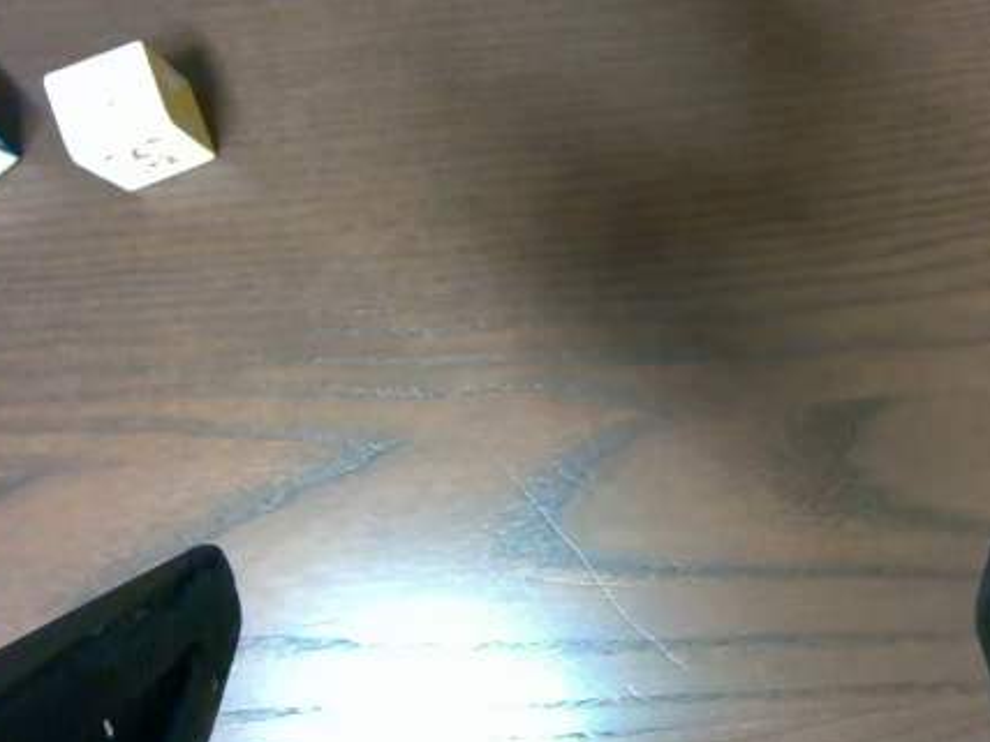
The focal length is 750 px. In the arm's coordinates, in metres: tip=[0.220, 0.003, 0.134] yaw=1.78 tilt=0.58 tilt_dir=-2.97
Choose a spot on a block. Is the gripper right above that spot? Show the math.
Block: pixel (123, 105)
Where the gripper would land: (579, 514)
Error right in the image ~ -0.136 m
Error up in the image ~ 0.119 m
Image right, in the arm's axes = (cos(yaw), sin(yaw)) = (cos(1.78), sin(1.78)) = (-0.208, 0.978)
Image up, in the arm's axes = (-sin(yaw), cos(yaw)) = (-0.978, -0.208)
Move = error right * image right + error up * image up = -0.136 * (-0.208, 0.978) + 0.119 * (-0.978, -0.208) = (-0.088, -0.158) m
Target = tip + move = (0.220, 0.003) + (-0.088, -0.158) = (0.132, -0.155) m
Length of the move = sqrt((-0.088)**2 + (-0.158)**2) = 0.181 m
Lined up (within 0.02 m)? 0.181 >= 0.02, so no
